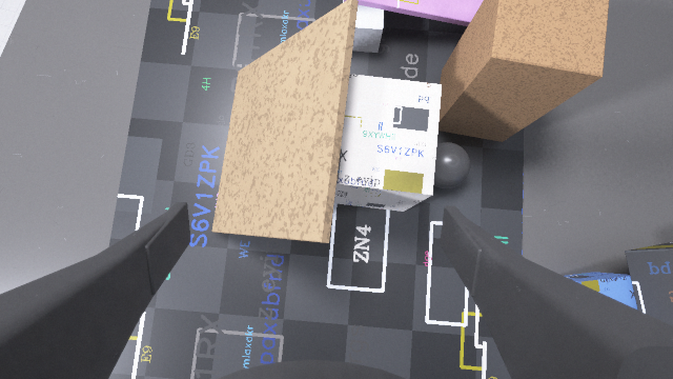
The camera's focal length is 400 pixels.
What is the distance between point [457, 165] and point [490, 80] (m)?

0.084 m

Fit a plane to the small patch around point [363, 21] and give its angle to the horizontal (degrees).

0 degrees

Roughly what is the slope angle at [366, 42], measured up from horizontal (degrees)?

90 degrees

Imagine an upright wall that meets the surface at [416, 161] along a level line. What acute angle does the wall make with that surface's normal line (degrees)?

0 degrees

